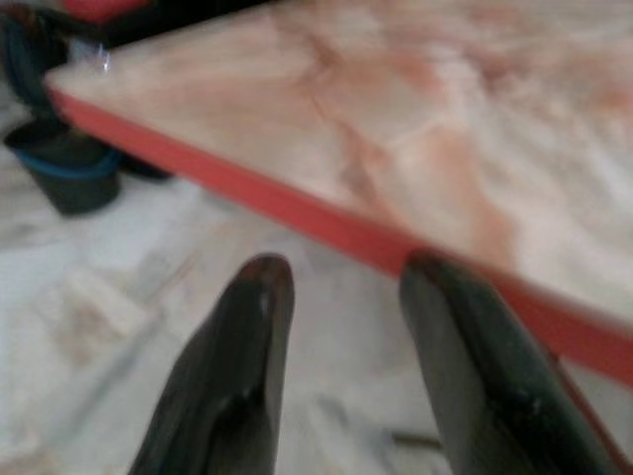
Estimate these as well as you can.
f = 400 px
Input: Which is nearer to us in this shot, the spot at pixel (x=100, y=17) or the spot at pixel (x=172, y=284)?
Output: spot at pixel (x=100, y=17)
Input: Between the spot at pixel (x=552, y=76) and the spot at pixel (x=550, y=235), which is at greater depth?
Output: spot at pixel (x=552, y=76)
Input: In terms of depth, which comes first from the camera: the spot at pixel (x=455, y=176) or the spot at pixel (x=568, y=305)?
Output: spot at pixel (x=568, y=305)
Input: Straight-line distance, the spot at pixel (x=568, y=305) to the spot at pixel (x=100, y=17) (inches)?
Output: 36.9
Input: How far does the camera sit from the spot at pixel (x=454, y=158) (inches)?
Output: 5.7
